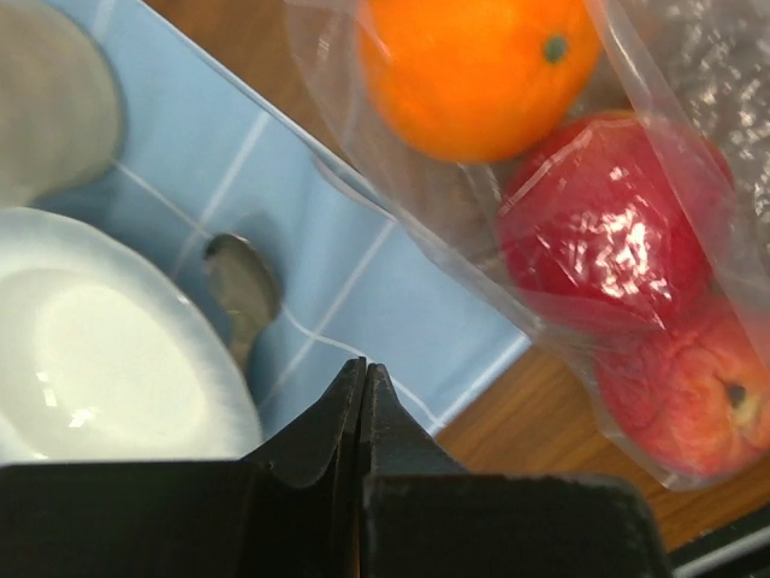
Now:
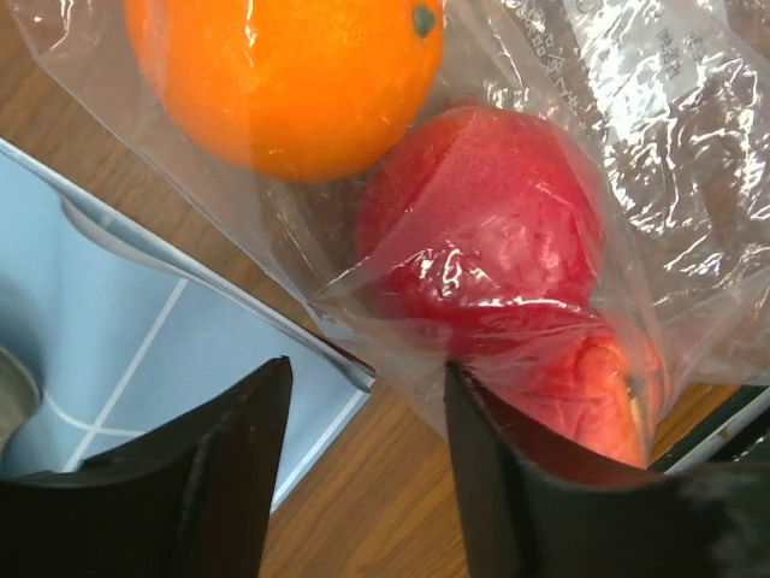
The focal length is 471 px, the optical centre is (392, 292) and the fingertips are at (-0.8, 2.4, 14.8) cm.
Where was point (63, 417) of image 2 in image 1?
[294, 323]
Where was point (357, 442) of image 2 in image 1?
[519, 384]
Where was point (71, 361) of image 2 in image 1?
[304, 280]
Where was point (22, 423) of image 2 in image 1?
[267, 324]
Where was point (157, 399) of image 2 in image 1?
[362, 321]
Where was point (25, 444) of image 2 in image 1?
[266, 343]
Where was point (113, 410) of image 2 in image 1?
[329, 322]
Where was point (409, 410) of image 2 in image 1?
[565, 365]
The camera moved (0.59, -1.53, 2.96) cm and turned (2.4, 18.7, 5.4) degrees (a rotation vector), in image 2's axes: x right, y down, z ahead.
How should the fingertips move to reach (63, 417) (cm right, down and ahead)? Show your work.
In image 1: (294, 323)
Lens distortion: too large to triangulate
Depth ≈ 17.9 cm
Right of the camera ≈ -12.7 cm
Down from the camera ≈ 4.8 cm
From the fingertips = (right, down, depth) - fingertips = (-12.7, 4.8, 17.9) - (-0.8, 2.4, 14.8) = (-11.9, 2.4, 3.1) cm
Between the fingers? no
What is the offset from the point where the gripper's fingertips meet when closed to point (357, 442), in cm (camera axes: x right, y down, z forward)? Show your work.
In image 1: (519, 384)
Lens distortion: small
Without the rotation = (519, 384) rotated by (-2.4, -18.7, -5.4) degrees = (372, 396)
Shift in y = 396 - 442 = -46 px
Pixels from centre = 396 - 292 = 104 px
Depth = (focal length × move down - pixels from centre × move ahead) / shift = (471 × (-1.53) - 104 × 2.96) / (-46) = (-720.63 - 307.84) / (-46) = -1028.47 / (-46) = 22.4 cm
Right of the camera = (x - centre x) × depth / focal length = (357 - 392) × 22.4 / 471 = -1.7 cm
Down from the camera = (y - centre y) × depth / focal length = (442 - 292) × 22.4 / 471 = 7.1 cm
From the fingertips = (right, down, depth) - fingertips = (-1.7, 7.1, 22.4) - (-0.8, 2.4, 14.8) = (-0.9, 4.7, 7.6) cm
Between the fingers? no
